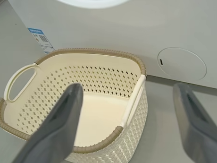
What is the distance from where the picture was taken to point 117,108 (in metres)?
0.544

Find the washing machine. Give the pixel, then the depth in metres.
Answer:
(110,18), 0.463 metres

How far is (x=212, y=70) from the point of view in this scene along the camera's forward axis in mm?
439

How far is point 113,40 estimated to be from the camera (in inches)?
20.22

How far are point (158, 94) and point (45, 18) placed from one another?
337 mm

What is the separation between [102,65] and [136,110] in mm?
179

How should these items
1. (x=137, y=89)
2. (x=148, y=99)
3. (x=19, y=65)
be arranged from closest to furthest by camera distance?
(x=137, y=89) < (x=148, y=99) < (x=19, y=65)

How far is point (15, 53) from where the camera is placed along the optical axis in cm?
84.9

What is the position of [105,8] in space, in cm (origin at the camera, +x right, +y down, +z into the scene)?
(-0.5, -14.2, 44.6)

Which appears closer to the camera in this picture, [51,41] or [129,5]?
[129,5]

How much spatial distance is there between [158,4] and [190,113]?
0.329m

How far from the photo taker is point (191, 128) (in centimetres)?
8.2

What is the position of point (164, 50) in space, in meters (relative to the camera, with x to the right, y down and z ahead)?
(0.111, -0.063, 0.459)

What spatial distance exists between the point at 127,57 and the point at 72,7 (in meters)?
0.167

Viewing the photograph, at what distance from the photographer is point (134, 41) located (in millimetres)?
482

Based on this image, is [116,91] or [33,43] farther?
[33,43]

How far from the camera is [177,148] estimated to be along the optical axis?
1.456ft

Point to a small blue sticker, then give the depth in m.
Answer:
(39,37), 0.680 m

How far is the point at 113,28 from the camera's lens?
481 millimetres
